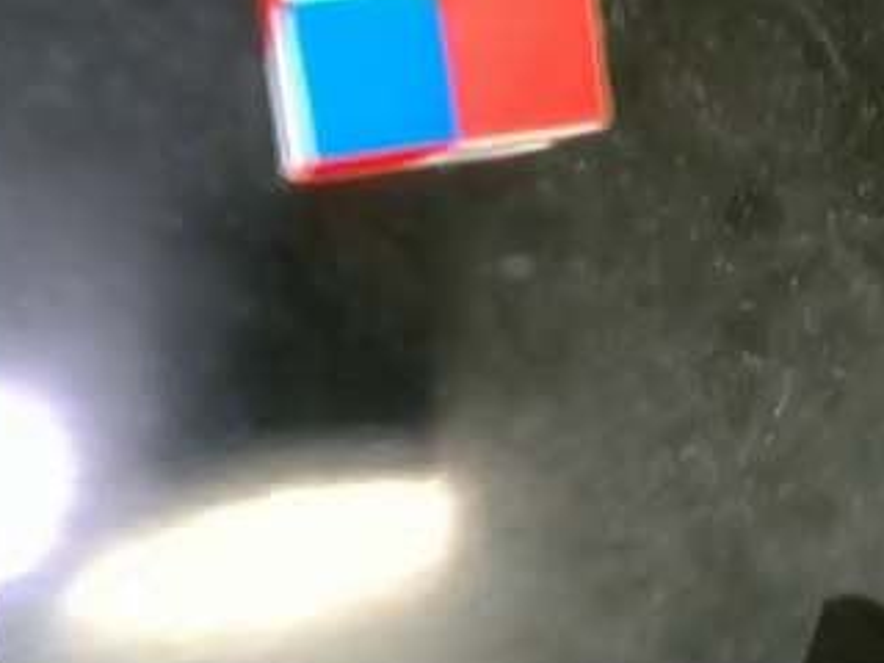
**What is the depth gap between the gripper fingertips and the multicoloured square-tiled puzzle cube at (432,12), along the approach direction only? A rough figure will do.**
Around 8 centimeters to go.

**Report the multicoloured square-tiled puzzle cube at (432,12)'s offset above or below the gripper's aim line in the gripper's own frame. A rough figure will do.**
Move 5 centimeters up.

